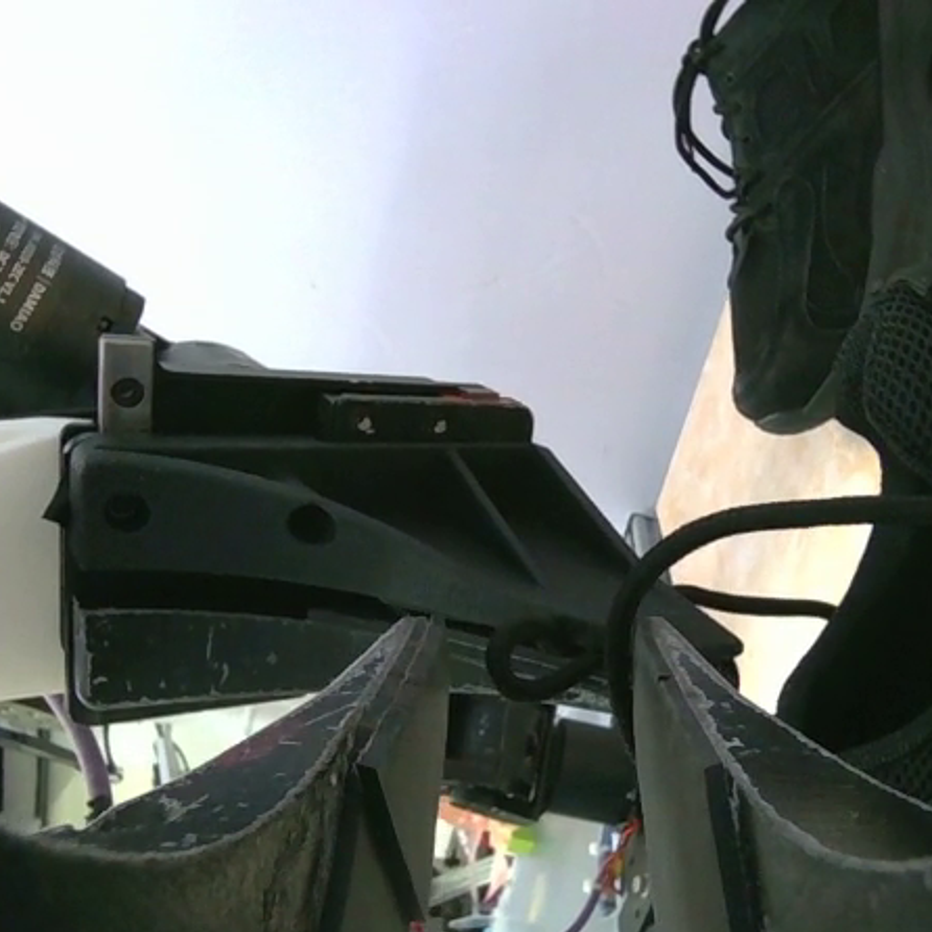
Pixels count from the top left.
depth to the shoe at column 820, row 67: 38 cm
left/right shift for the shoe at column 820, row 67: right: 12 cm
